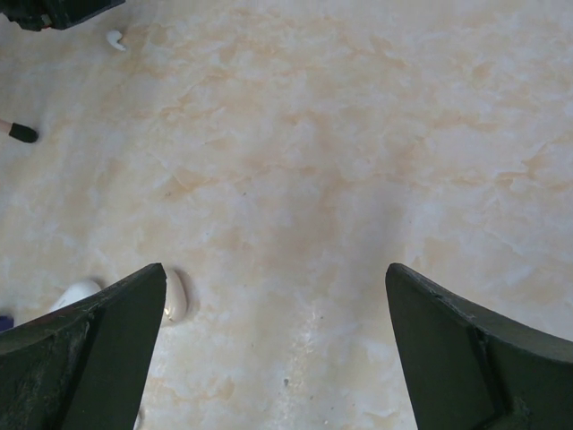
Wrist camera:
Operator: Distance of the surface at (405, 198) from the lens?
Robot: 0.350 m
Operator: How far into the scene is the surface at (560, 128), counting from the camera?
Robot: 0.328 m
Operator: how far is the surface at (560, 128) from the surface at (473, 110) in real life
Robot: 0.072 m
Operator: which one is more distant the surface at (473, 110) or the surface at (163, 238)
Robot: The surface at (163, 238)
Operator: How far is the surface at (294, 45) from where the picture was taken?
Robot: 0.412 m
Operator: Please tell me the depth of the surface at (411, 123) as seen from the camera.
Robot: 0.362 m
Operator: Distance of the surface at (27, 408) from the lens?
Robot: 0.067 m
